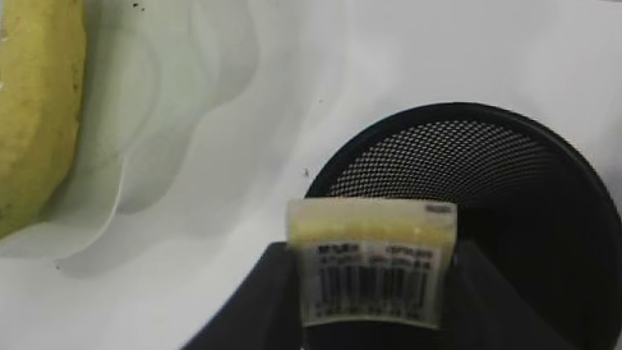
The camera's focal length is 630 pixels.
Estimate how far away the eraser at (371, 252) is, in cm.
12.4
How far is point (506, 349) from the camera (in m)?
0.081
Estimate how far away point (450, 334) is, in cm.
10.6
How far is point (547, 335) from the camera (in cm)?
8.4
